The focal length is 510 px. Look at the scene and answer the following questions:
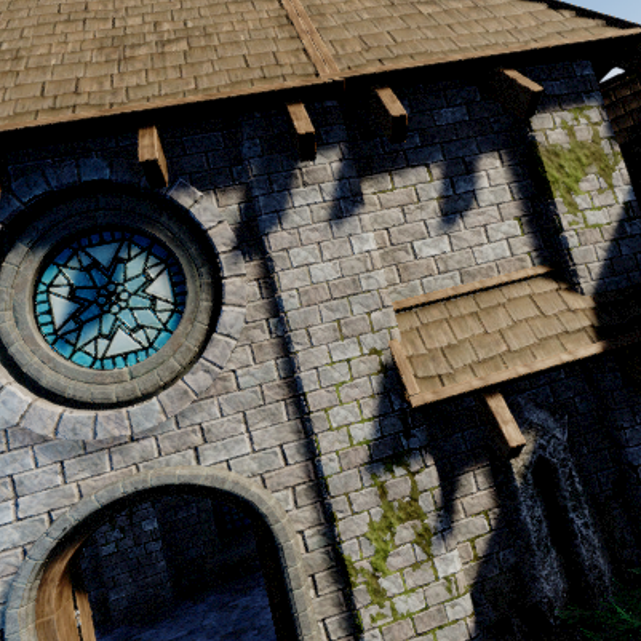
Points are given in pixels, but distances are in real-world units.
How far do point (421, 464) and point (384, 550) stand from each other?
30.9 inches

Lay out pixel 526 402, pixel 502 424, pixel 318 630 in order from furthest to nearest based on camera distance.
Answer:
pixel 526 402
pixel 318 630
pixel 502 424

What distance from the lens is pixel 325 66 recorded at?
469 cm

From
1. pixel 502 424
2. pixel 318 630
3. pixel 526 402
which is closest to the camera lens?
pixel 502 424

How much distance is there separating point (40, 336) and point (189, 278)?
1.36 metres

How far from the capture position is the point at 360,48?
5.00m

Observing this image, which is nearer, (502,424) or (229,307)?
(502,424)

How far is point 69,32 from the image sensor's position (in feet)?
18.1

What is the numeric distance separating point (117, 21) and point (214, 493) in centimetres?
502

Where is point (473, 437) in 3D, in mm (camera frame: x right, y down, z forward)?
(1503, 1117, 4908)

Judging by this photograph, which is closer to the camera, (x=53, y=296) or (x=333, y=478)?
(x=333, y=478)

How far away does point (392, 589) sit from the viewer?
178 inches

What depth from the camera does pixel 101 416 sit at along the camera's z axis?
458 centimetres

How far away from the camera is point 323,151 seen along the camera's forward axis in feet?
15.9

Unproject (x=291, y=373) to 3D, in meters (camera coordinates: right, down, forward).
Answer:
(-0.24, 0.46, 4.76)

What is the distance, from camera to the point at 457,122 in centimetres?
521

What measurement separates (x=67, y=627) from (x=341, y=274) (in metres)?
3.76

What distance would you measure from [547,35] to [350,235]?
9.95 ft

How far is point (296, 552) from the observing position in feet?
14.8

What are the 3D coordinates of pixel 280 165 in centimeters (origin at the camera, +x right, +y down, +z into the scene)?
(-36, -148, 482)

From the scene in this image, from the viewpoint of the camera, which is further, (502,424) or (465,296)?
(465,296)

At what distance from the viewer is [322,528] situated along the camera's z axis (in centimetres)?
465

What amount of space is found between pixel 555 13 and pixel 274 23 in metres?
3.13
